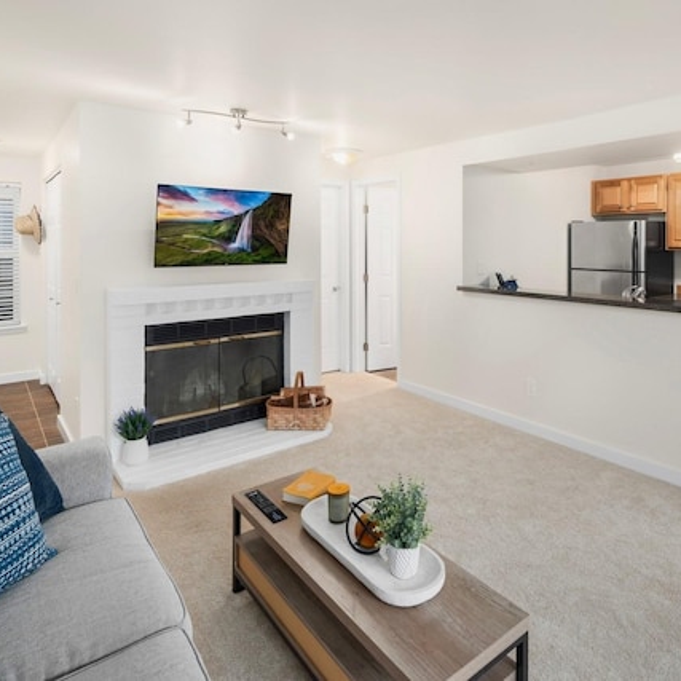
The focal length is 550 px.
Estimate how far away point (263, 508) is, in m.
2.238
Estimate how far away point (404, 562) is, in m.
1.676
